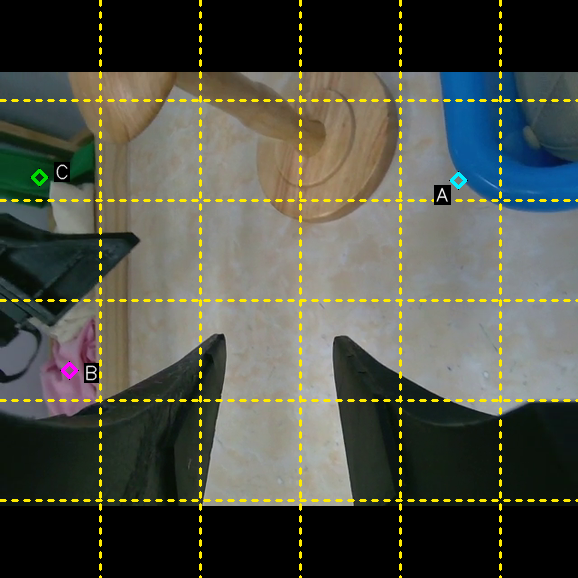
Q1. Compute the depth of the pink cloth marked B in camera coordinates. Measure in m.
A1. 0.604

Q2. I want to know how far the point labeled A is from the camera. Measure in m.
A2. 0.281

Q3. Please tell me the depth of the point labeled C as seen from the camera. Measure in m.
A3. 0.521

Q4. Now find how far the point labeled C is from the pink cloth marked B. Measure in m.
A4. 0.317

